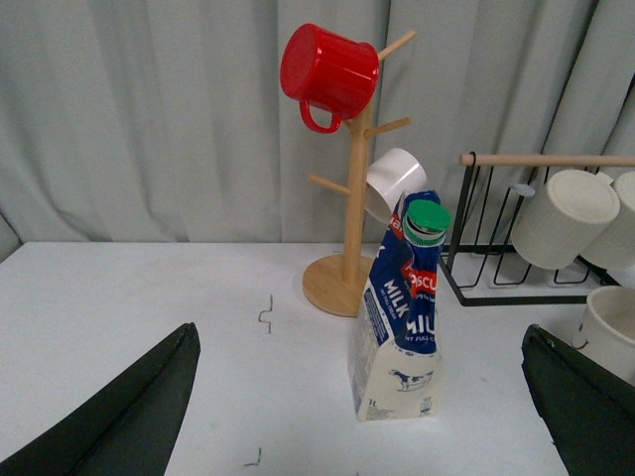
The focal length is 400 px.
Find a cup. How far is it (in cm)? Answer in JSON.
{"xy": [329, 71], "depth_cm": 34.2}
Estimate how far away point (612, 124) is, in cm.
51.3
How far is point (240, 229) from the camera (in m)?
0.61
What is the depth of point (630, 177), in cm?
44.2
